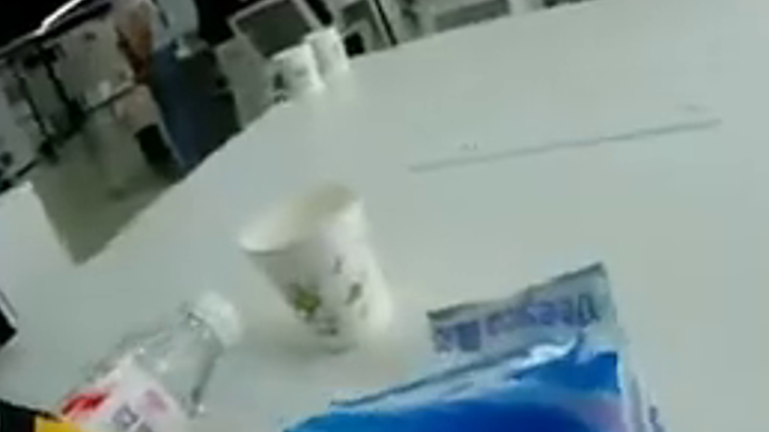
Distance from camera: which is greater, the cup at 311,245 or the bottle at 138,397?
The cup, by depth.
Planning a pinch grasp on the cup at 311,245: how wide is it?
That'd be about 5.7 cm.
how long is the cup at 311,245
Probably 9.7 cm.
